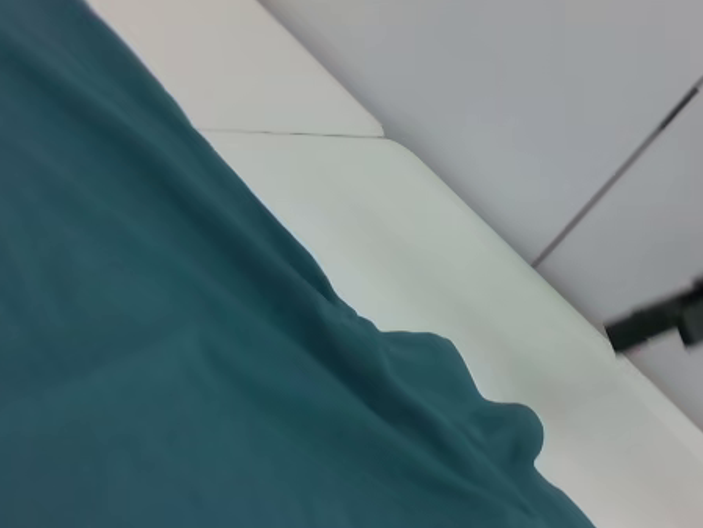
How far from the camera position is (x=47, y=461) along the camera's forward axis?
1.102ft

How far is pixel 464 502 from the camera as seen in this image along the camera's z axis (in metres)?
0.47

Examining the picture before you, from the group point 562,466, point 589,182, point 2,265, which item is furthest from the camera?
point 589,182

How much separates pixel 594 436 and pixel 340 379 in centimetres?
24.5

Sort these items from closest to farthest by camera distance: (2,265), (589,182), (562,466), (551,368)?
(2,265) → (562,466) → (551,368) → (589,182)

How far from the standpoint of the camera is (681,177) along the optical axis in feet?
2.58

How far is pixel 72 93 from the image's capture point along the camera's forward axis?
55.6 centimetres

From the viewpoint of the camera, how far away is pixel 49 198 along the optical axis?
46.3 cm

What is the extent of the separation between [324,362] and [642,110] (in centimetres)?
42.9

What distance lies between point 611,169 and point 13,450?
23.97 inches

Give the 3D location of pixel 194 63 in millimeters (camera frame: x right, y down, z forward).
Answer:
(-118, -151, 728)

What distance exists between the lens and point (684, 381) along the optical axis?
0.81m

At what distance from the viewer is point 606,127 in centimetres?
81.1

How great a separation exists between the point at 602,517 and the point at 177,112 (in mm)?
363

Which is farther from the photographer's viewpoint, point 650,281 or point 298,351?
point 650,281

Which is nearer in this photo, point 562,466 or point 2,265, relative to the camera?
point 2,265

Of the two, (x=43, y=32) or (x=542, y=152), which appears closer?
(x=43, y=32)

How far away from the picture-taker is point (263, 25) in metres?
0.92

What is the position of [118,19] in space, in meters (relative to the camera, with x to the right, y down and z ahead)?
(-0.168, -0.176, 0.701)

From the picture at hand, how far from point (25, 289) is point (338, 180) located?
13.96 inches

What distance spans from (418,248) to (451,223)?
10.1 cm

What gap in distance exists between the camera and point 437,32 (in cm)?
87.6

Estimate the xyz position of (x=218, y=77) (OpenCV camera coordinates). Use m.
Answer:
(-0.101, -0.142, 0.735)
